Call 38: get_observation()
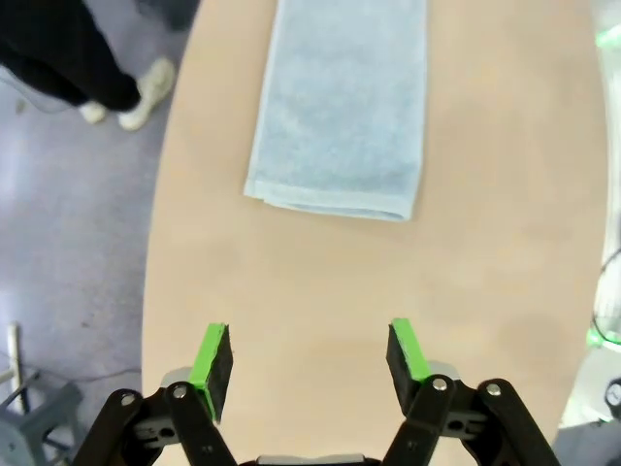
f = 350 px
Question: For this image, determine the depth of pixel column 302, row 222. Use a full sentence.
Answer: In this image, the depth of pixel column 302, row 222 is roughly 37.1 cm.

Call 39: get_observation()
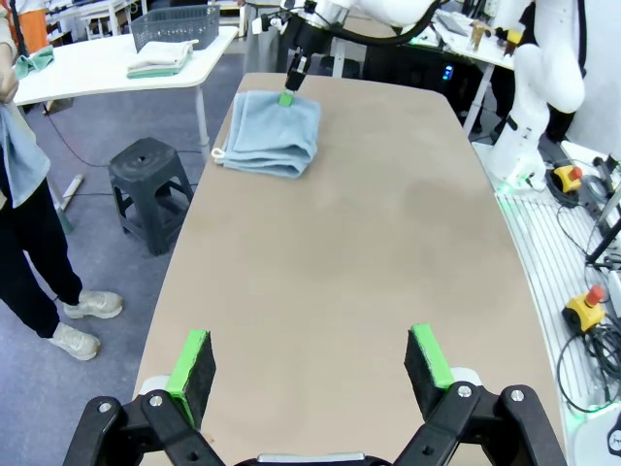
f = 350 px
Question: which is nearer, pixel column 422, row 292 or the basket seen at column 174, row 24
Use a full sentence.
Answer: When pixel column 422, row 292 and the basket seen at column 174, row 24 are compared by distance to the camera, the closer is pixel column 422, row 292.

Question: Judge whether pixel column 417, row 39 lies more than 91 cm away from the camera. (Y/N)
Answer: Y

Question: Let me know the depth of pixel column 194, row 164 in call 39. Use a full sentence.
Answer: From the lens, pixel column 194, row 164 in call 39 is about 201.1 cm away.

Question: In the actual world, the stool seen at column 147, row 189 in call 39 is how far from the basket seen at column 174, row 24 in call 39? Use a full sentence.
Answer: In the real scene, the stool seen at column 147, row 189 in call 39 and the basket seen at column 174, row 24 in call 39 are separated by 65.8 cm, point to point.

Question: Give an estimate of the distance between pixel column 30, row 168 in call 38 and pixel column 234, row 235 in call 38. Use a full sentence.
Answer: In the real scene, pixel column 30, row 168 in call 38 and pixel column 234, row 235 in call 38 are separated by 148.7 cm, point to point.

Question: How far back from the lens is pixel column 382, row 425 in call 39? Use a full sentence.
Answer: The range from the camera to pixel column 382, row 425 in call 39 is 38.0 cm.

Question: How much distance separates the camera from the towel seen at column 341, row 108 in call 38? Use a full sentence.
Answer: The scene depth at the towel seen at column 341, row 108 in call 38 is 36.3 cm.

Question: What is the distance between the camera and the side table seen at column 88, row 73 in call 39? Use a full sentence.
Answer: The distance from the camera to the side table seen at column 88, row 73 in call 39 is 97.8 cm.

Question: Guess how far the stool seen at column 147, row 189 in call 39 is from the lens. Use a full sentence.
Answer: The stool seen at column 147, row 189 in call 39 sits 131.8 cm from the camera.

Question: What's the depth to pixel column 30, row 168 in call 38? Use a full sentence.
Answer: From where the picture was taken, pixel column 30, row 168 in call 38 is about 121.4 cm away.

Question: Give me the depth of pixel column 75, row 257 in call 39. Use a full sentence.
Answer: Pixel column 75, row 257 in call 39 has a depth from the camera of 151.6 cm.

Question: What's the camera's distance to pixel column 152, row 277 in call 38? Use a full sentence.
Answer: Looking through the camera, pixel column 152, row 277 in call 38 is about 37.1 cm away.

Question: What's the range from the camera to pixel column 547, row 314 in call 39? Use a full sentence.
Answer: The depth of pixel column 547, row 314 in call 39 is 64.7 cm.

